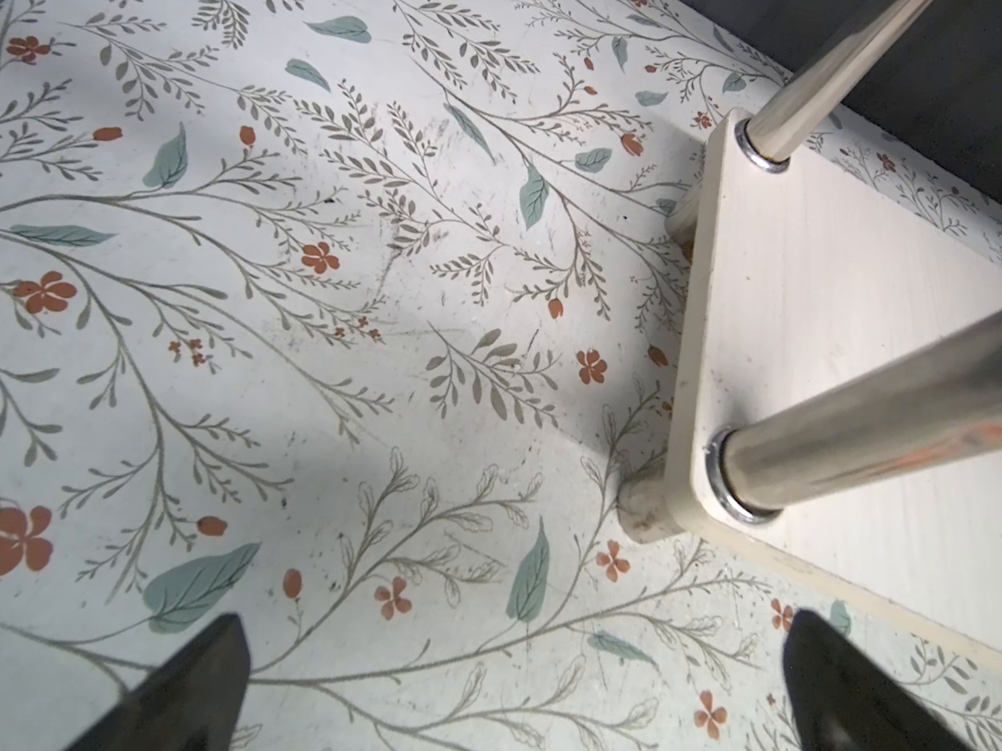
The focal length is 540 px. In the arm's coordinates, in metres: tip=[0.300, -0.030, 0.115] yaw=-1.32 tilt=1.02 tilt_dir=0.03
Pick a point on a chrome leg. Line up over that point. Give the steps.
Chrome leg: at (995, 387)
Going straight down, the gripper lands at: (404, 657)
Offset right in the picture ~ 0.083 m
Offset up in the picture ~ 0.040 m
Picture right, in the arm's axes = (cos(yaw), sin(yaw)) = (cos(-1.32), sin(-1.32)) = (0.248, -0.969)
Picture up, in the arm's axes = (-sin(yaw), cos(yaw)) = (0.969, 0.248)
Move = offset right * picture right + offset up * picture up = 0.083 * (0.248, -0.969) + 0.040 * (0.969, 0.248) = (0.059, -0.071) m
Goal = tip + move = (0.300, -0.030) + (0.059, -0.071) = (0.359, -0.101) m
Length of the move = sqrt(0.059**2 + (-0.071)**2) = 0.092 m
Lined up before the move (within 0.02 m)? 0.092 >= 0.02, so no
